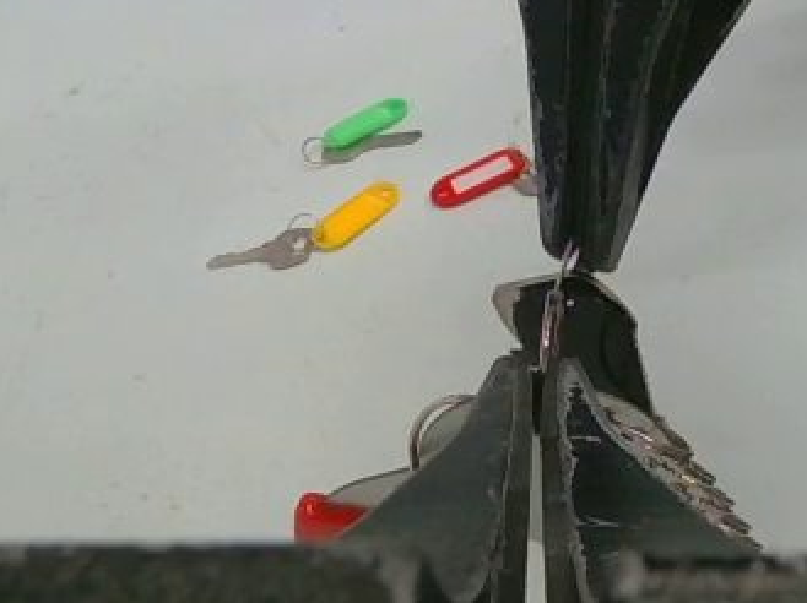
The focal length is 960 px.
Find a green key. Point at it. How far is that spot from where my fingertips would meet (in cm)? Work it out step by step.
Where the fingertips would meet: pixel (535, 376), depth ≈ 14.9 cm
Green key: pixel (364, 128), depth ≈ 50.2 cm
Ahead = object depth - fingertip depth = 50.2 - 14.9 = 35.3 cm
Right of the fingertips ≈ -9.4 cm
Down from the fingertips ≈ -8.8 cm
Distance = sqrt(ahead^2 + right^2 + down^2) = sqrt(35.3^2 + (-9.4)^2 + (-8.8)^2) = 37.6 cm
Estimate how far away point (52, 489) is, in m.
0.39
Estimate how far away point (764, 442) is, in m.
0.33
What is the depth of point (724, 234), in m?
0.40
